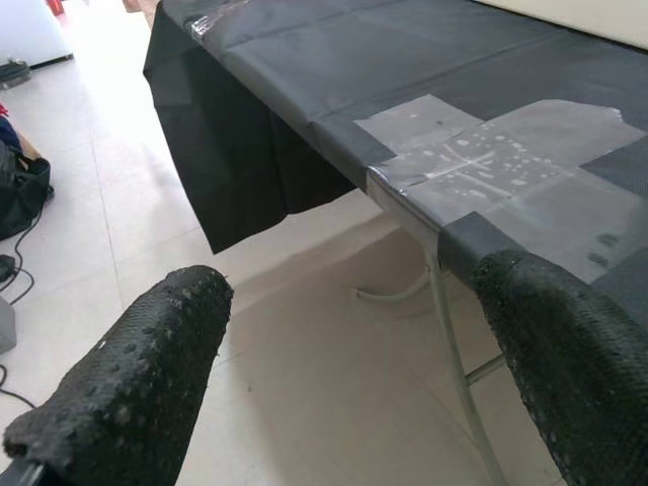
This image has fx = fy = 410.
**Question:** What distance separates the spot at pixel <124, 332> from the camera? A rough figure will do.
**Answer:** Looks like 7 cm.

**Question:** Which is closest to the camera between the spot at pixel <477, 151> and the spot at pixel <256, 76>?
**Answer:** The spot at pixel <477, 151> is closest.

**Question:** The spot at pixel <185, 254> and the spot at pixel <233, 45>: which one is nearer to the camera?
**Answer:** the spot at pixel <233, 45>

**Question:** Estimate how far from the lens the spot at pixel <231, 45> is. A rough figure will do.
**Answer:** That's 38 cm.

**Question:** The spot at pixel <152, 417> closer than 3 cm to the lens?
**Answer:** no

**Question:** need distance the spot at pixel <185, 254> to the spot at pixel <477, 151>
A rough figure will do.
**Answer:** My estimate is 108 cm.

